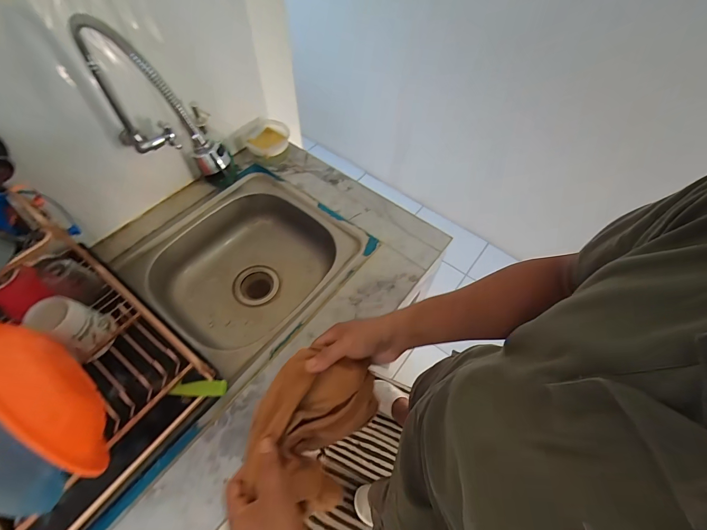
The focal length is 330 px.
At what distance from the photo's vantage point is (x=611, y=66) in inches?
21.56

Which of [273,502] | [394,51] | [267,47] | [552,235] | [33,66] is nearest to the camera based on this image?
[273,502]

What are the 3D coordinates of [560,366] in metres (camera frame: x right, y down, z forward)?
(0.150, 0.074, 0.241)

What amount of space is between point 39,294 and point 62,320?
0.070 meters

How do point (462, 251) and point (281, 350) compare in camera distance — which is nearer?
point (281, 350)

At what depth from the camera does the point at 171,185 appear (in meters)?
0.785

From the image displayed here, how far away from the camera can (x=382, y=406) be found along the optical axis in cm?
126.8

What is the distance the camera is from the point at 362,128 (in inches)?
24.49

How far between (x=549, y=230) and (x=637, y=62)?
419 mm

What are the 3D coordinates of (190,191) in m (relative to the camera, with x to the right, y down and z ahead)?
(-0.384, -0.174, 0.782)

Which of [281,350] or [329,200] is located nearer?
[281,350]

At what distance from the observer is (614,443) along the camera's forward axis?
0.590 feet

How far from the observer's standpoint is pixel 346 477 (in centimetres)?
117.2

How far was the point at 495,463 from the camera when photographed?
0.856 ft

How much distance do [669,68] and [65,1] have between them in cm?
95.5

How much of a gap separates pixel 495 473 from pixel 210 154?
20.33 inches

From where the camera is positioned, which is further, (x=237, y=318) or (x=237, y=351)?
(x=237, y=318)

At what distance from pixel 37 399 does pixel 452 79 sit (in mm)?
634

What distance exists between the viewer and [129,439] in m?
0.485

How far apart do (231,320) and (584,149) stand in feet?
2.796

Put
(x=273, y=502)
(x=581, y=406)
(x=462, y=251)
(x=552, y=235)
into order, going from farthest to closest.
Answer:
(x=462, y=251)
(x=552, y=235)
(x=273, y=502)
(x=581, y=406)

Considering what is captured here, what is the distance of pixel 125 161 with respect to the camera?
0.649m

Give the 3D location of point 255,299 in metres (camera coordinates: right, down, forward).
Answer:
(-0.235, 0.083, 0.796)
